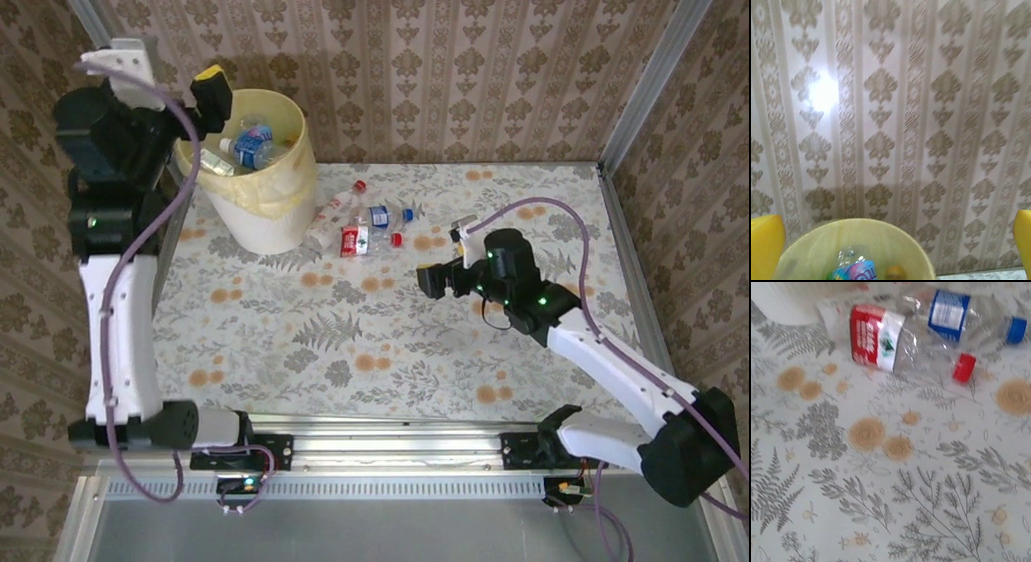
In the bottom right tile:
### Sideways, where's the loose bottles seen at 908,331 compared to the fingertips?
Right 18 millimeters

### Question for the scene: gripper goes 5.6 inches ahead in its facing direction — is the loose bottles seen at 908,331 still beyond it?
Yes

